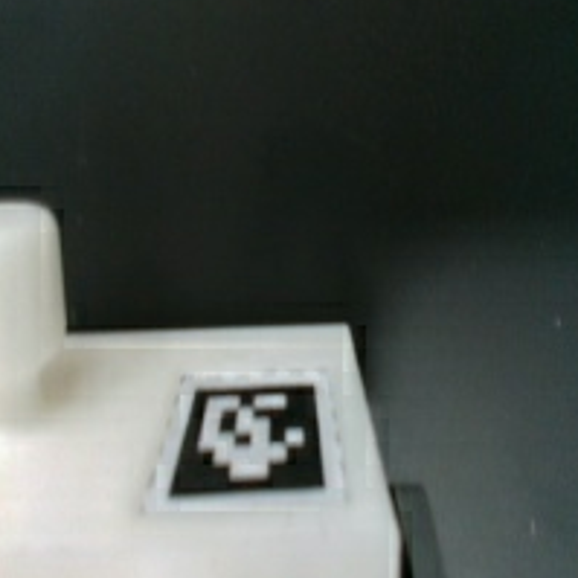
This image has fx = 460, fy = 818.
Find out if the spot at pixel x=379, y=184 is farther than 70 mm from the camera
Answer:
yep
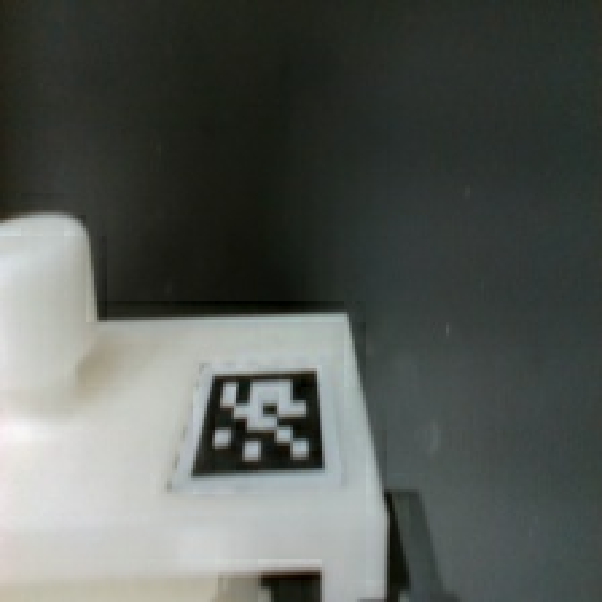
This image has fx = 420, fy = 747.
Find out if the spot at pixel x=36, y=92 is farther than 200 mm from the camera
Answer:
nope
